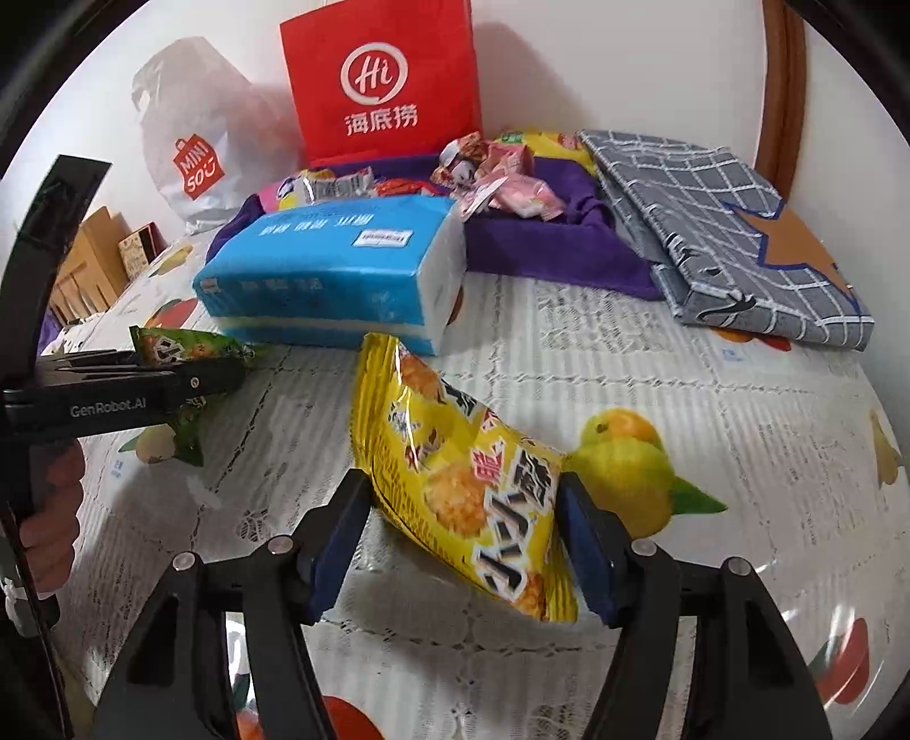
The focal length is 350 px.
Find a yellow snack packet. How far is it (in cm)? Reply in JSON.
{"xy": [471, 483], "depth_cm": 9.7}
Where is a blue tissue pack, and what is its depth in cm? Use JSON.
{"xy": [342, 274], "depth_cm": 14.4}
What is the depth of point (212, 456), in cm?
14.4
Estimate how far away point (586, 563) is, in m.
0.078
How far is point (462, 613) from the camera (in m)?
0.099
